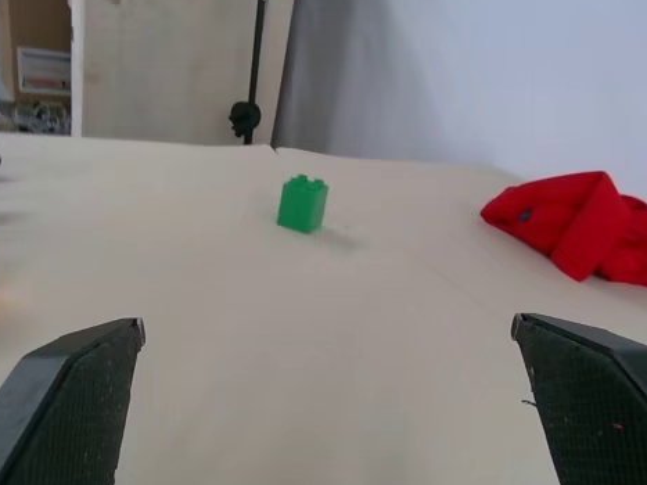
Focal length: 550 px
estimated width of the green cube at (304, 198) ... 3.6 centimeters.
